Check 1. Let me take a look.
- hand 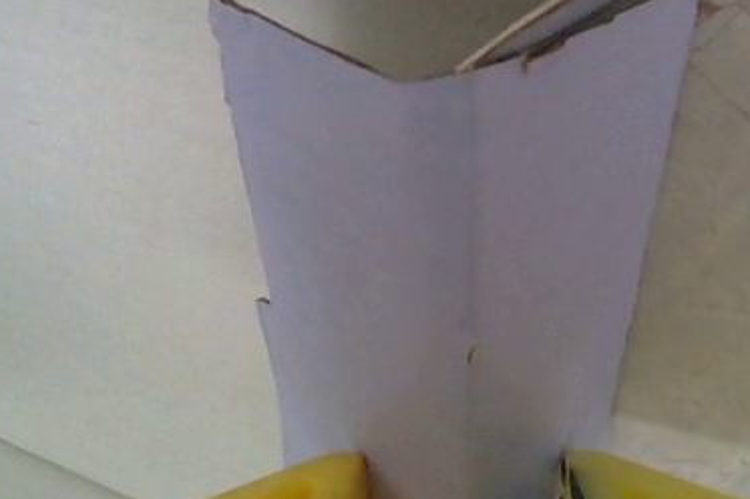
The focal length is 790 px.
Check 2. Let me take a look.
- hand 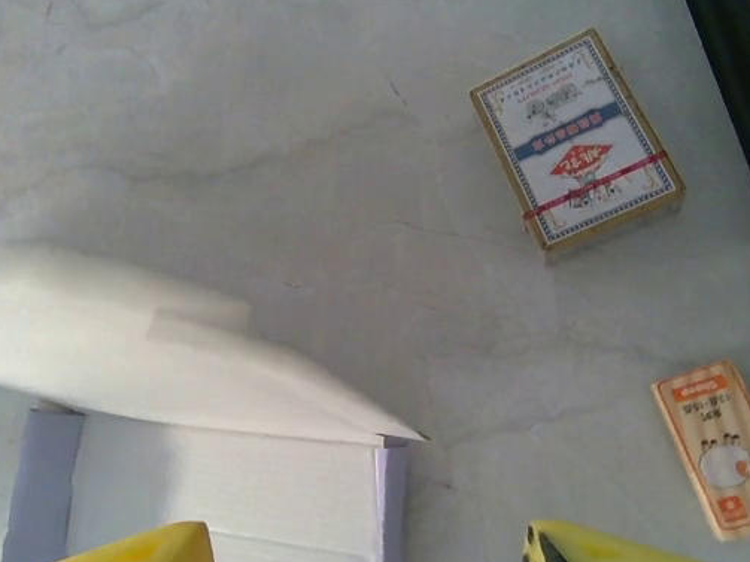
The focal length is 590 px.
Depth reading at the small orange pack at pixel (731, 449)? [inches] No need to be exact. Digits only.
8
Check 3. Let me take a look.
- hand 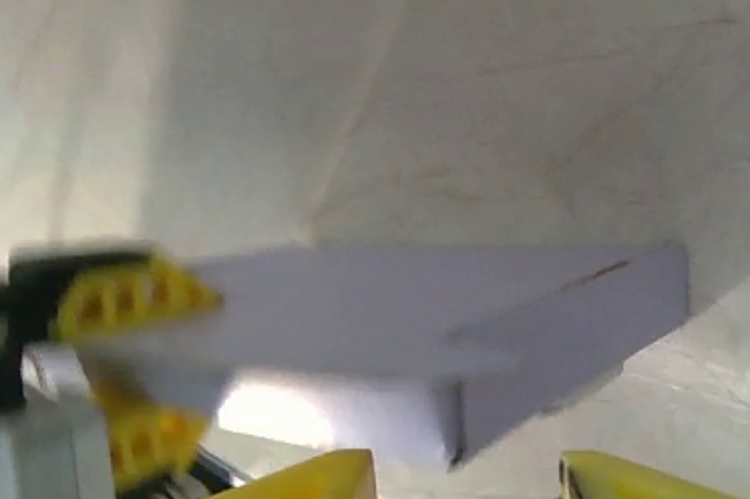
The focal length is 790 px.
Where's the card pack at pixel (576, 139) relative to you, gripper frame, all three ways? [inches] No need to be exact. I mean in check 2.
4 right, 1 up, 7 forward
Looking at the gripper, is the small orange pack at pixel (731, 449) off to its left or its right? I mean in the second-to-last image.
right
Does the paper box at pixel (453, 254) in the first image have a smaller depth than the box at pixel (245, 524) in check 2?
yes
